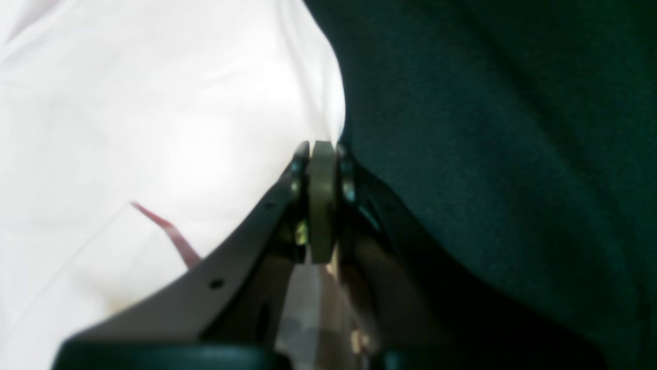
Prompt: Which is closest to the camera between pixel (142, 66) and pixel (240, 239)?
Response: Pixel (240, 239).

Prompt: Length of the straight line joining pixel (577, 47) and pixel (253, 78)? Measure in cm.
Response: 14.7 centimetres.

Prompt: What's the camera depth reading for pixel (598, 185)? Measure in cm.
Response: 11.9 centimetres.

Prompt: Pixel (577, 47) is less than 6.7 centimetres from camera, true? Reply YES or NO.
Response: NO.

